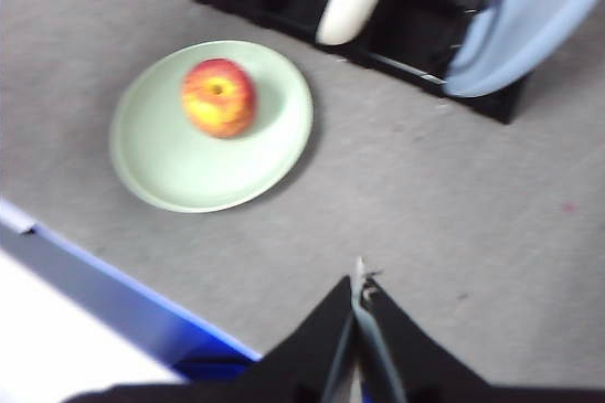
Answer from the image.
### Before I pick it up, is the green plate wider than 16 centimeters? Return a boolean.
true

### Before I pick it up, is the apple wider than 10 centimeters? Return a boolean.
false

